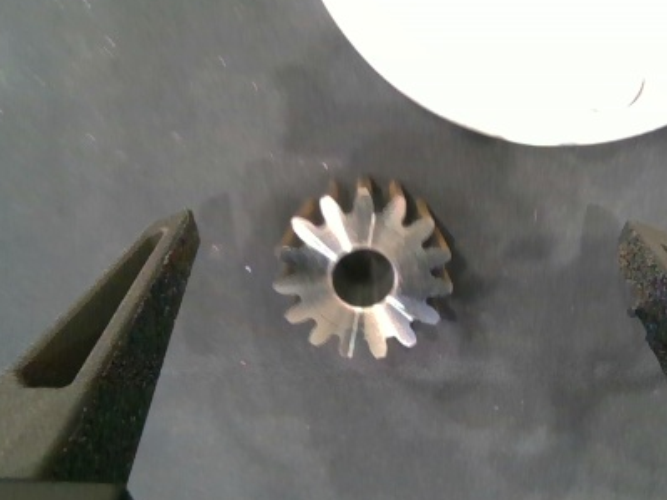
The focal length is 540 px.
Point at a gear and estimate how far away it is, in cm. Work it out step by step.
Pixel: (365, 260)
Edge pixels: (285, 268), (443, 268)
Size in pixels = 443 - 285 = 158 px
Actual size ~ 3.8 cm
Distance from the camera = focal length * actual size / size in pixels = 540 * 3.8 / 158 = 13.0 cm
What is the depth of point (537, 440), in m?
0.17
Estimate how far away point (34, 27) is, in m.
0.13
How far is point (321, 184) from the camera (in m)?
0.15
